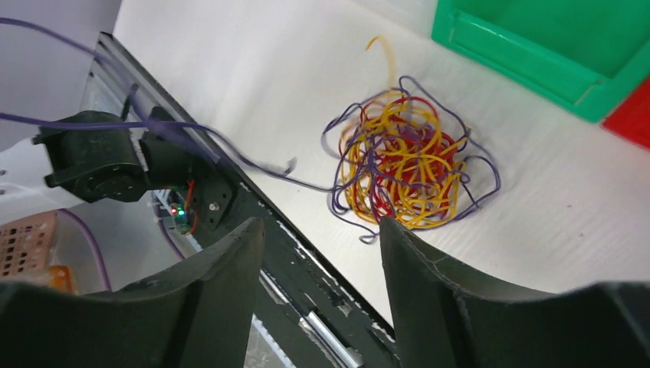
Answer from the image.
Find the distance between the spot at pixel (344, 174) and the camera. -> 31.7 centimeters
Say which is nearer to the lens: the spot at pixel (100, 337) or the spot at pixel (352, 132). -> The spot at pixel (100, 337)
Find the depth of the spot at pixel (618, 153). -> 21.1 centimeters
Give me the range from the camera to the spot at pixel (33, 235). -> 65.8 centimeters
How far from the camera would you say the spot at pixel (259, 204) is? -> 38.0 centimeters
